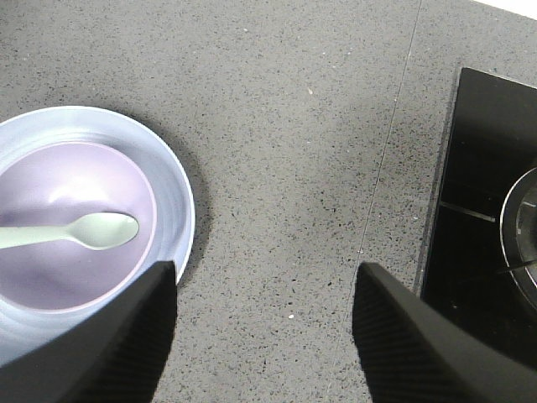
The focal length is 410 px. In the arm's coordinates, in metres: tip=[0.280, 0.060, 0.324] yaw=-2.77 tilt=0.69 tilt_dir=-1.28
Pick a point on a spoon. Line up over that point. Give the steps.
Spoon: at (99, 231)
Spot straight below the gripper: (241, 315)
Gap right in the picture ≈ -0.124 m
Gap up in the picture ≈ 0.065 m
Picture right, in the arm's axes = (cos(yaw), sin(yaw)) = (cos(-2.77), sin(-2.77)) = (-0.932, -0.363)
Picture up, in the arm's axes = (-sin(yaw), cos(yaw)) = (0.363, -0.932)
Move = gap right × picture right + gap up × picture up = -0.124 × (-0.932, -0.363) + 0.065 × (0.363, -0.932) = (0.139, -0.016) m
Target = tip + move = (0.280, 0.060) + (0.139, -0.016) = (0.419, 0.044) m
Distance to move = √(0.139² + (-0.016)²) = 0.140 m
Already lined up (within 0.02 m)? 0.140 ≥ 0.02, so no
